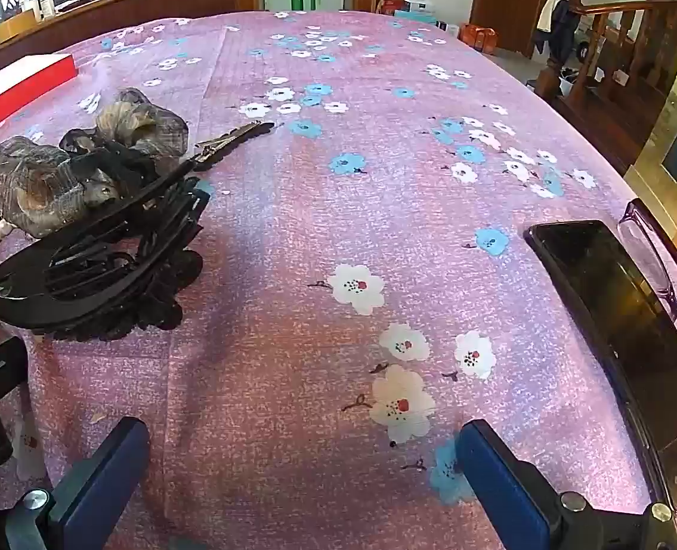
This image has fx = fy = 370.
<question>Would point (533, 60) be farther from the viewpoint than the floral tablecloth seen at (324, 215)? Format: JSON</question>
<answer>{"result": true}</answer>
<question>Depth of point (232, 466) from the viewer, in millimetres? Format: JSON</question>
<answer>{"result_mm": 99}</answer>
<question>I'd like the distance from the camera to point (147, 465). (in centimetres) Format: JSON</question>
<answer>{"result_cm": 9.2}</answer>
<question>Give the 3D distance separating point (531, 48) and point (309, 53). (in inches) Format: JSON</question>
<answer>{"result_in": 178.0}</answer>
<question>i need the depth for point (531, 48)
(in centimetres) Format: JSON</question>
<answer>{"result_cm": 329.9}</answer>
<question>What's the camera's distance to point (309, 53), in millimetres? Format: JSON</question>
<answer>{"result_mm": 351}</answer>
